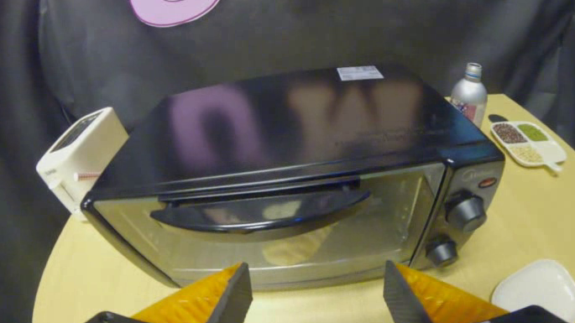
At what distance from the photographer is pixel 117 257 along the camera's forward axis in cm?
36.3

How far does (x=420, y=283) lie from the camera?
4.12 inches

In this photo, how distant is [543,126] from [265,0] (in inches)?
30.28

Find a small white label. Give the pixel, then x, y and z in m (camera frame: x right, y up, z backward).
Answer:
(359,73), at (0.081, 0.118, -0.296)

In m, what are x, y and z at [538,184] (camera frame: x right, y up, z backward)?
(0.434, -0.045, -0.331)

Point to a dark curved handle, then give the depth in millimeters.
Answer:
(261, 209), 168 millimeters

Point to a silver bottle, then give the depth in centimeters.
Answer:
(469, 93), 35.5 centimeters

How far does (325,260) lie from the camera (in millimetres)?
237

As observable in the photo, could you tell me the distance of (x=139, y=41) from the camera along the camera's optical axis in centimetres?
57.2

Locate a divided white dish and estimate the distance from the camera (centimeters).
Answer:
(528, 144), 40.2 centimeters

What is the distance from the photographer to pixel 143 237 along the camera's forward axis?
209 mm

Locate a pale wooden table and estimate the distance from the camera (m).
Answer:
[534,230], 0.267 m

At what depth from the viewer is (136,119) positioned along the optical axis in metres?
0.724

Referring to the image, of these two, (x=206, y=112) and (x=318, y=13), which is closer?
(x=206, y=112)

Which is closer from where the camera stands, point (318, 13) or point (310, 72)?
point (310, 72)

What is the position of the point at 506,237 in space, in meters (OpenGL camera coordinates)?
(0.299, -0.122, -0.278)

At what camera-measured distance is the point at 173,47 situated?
1.937 feet

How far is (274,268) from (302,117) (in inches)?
6.32

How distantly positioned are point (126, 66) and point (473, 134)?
0.782 meters

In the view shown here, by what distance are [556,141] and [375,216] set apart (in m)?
0.604

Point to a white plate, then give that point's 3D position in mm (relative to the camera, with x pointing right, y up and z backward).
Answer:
(538, 289), at (299, -182, -190)

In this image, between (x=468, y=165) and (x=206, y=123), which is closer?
(x=468, y=165)

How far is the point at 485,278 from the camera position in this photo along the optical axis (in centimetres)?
24.2
